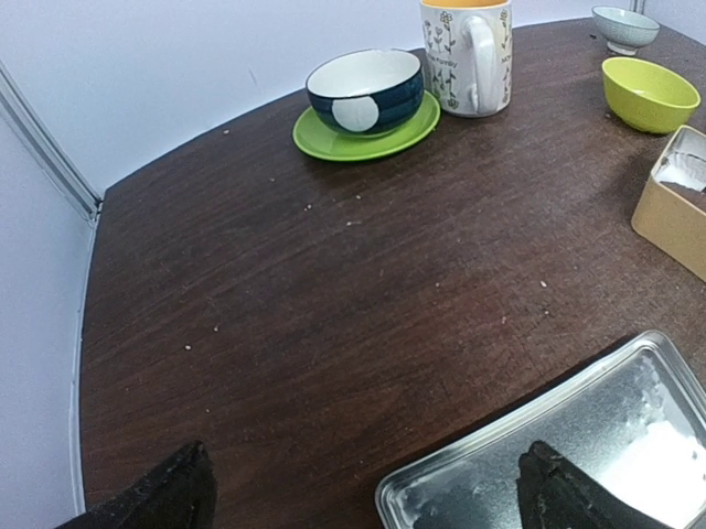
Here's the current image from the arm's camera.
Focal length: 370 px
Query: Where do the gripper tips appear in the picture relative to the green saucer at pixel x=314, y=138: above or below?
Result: Below.
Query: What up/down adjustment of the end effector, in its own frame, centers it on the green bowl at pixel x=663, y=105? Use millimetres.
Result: 131 up
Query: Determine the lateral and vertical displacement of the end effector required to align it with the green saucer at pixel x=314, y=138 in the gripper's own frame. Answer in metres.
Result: 0.052 left and 0.067 up
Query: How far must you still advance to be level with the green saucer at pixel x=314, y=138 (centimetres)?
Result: 31.1
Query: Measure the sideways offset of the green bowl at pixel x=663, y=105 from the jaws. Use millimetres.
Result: 274 right
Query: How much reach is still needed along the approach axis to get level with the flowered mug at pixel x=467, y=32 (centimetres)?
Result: 26.6
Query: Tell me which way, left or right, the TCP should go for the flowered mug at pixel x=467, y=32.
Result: right
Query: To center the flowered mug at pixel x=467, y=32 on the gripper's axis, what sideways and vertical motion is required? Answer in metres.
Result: 0.087 right and 0.169 up
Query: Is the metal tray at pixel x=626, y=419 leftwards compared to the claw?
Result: No.
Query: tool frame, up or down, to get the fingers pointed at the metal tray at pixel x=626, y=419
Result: down
